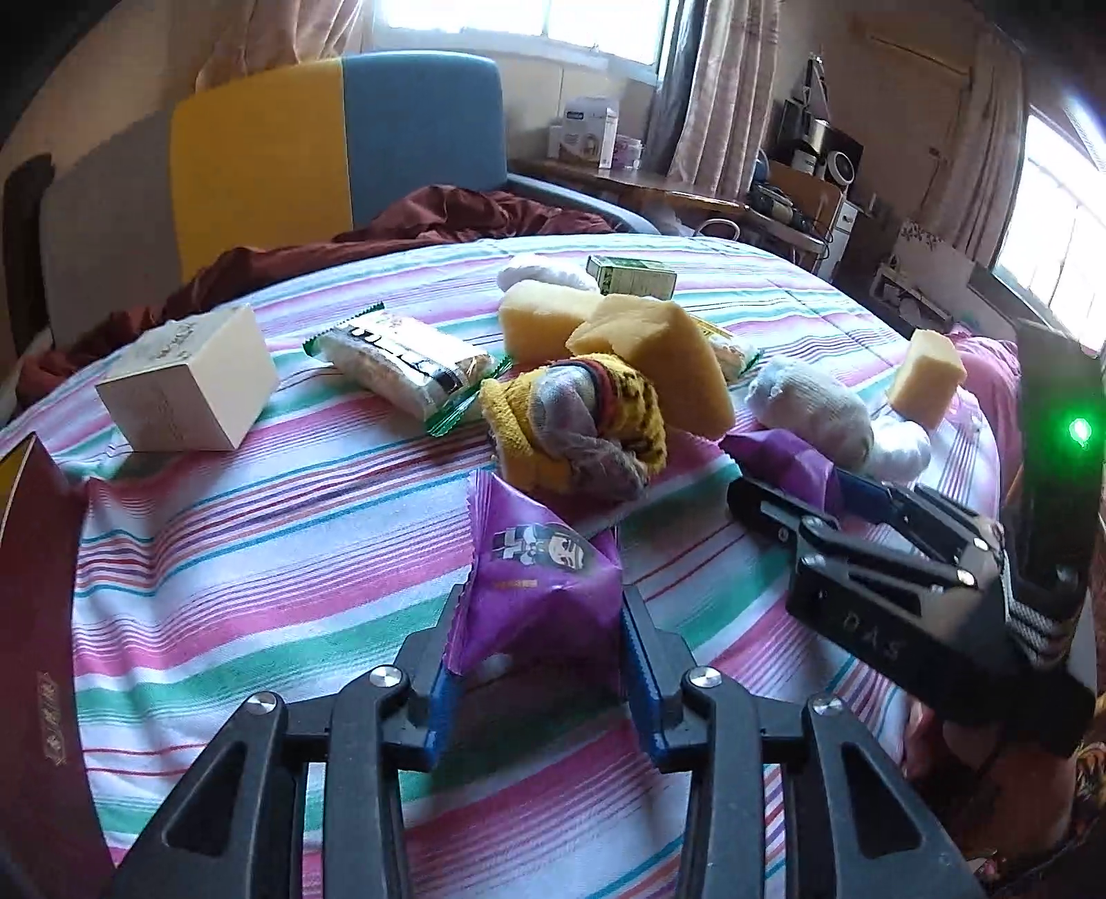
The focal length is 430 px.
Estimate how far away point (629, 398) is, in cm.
14.1
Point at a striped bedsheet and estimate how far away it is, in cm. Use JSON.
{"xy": [282, 563], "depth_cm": 12.9}
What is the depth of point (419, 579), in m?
0.133
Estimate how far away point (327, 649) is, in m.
0.110
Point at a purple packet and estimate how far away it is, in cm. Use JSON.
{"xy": [543, 594], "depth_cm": 9.3}
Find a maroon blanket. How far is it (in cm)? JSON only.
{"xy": [428, 216], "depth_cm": 47.6}
